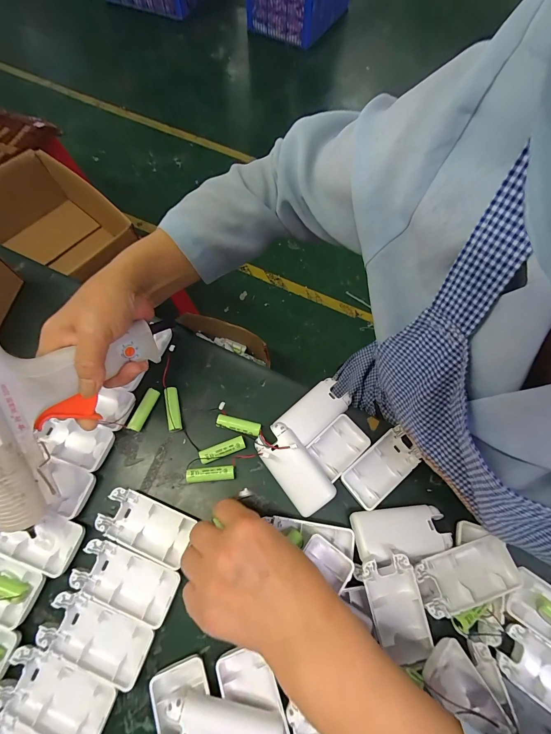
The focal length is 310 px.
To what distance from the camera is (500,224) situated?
185 millimetres

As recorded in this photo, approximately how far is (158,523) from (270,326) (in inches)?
38.93

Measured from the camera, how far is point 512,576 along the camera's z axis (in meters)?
0.286

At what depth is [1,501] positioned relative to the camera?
0.824ft

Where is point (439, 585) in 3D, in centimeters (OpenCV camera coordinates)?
(15.3, 20.3, 28.7)

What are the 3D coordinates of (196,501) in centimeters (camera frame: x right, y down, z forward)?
(-8.3, 14.1, 32.3)

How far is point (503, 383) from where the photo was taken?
19.8cm

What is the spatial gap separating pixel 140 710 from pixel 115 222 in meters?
0.788

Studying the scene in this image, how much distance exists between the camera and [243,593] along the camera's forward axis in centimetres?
21.2

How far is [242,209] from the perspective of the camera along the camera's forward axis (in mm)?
318

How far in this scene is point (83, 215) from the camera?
81.6cm

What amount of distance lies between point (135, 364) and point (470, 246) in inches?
11.23

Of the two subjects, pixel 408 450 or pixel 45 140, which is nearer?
pixel 408 450

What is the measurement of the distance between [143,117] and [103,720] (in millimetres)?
2402

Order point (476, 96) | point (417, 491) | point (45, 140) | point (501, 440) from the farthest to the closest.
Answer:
point (45, 140) → point (417, 491) → point (501, 440) → point (476, 96)

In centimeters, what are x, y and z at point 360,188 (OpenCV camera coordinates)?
(6.9, -14.4, 24.9)

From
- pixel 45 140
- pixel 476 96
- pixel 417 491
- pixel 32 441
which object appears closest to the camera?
pixel 476 96

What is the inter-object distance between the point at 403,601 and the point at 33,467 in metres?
0.352

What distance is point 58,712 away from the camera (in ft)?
0.841

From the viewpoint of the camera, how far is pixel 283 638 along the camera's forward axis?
0.656 ft

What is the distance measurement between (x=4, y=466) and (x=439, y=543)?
15.13 inches

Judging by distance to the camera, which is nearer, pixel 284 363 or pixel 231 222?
pixel 231 222

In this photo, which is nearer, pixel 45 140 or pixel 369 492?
pixel 369 492
